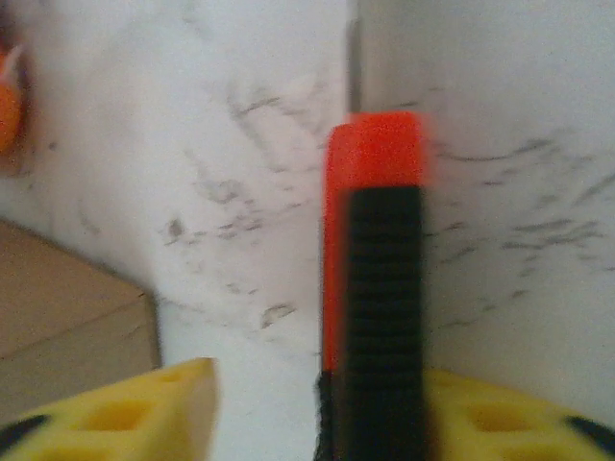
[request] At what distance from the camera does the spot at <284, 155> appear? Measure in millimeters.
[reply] about 96 millimetres
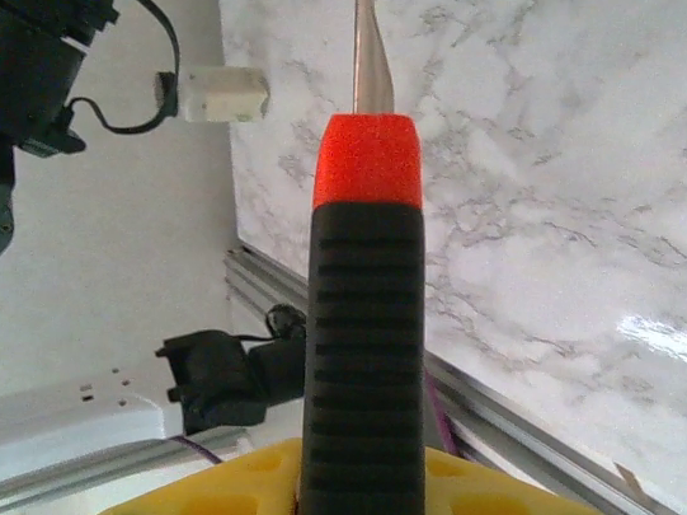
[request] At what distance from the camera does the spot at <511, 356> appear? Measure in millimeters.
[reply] about 282 millimetres
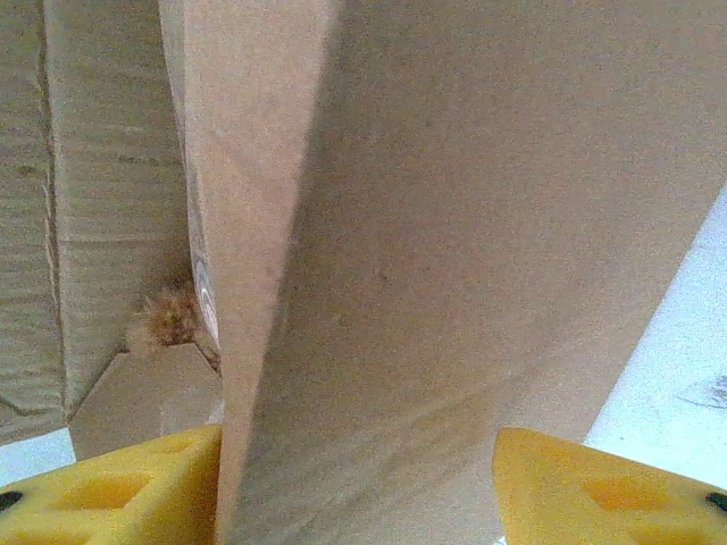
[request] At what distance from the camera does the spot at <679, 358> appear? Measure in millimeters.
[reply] about 153 millimetres
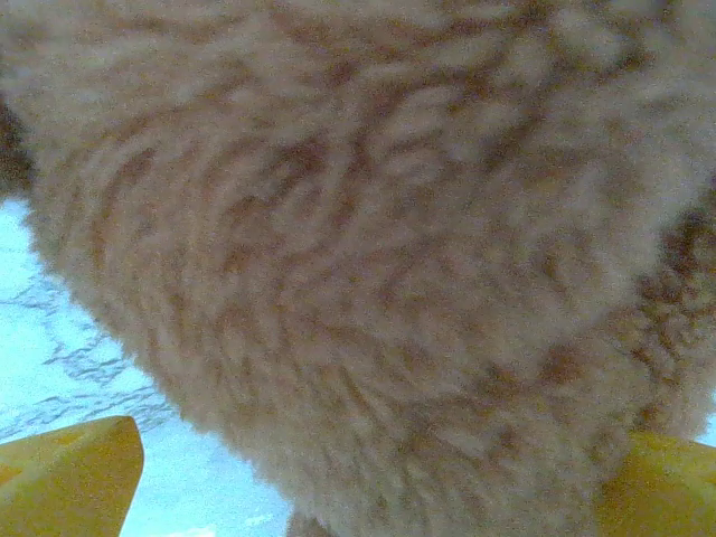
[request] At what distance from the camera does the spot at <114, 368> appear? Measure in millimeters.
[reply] about 146 millimetres
